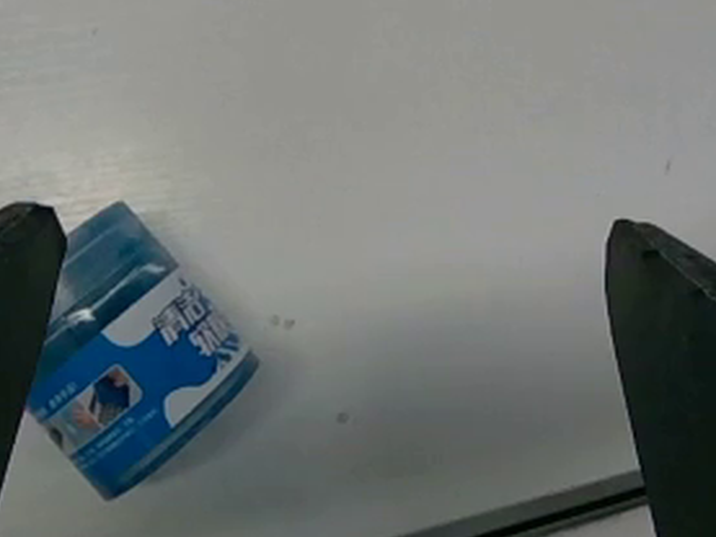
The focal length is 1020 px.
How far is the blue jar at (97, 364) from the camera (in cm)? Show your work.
Real size ≈ 6.1 cm
Edge pixels: (35, 419), (193, 282)
Size in the image = √((193 - 35)² + (419 - 282)²) = 209 px
Depth = focal length · real size / size in the image = 1020 · 6.1 / 209 = 29.8 cm
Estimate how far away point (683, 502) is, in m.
0.112
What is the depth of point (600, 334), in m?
0.388
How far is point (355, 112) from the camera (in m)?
0.384
